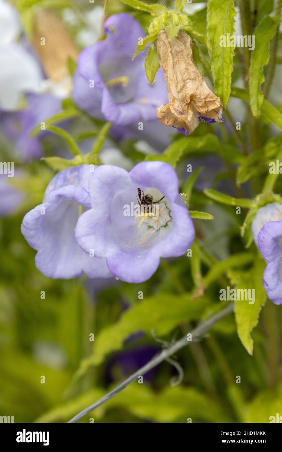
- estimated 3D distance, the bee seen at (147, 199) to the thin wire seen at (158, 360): 72 mm.
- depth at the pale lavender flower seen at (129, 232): 321 mm.
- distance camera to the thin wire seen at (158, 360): 335 mm.
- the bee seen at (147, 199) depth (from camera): 326 mm.
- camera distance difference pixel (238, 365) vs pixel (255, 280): 132 mm.
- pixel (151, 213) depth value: 323 mm.
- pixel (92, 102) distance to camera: 368 mm.
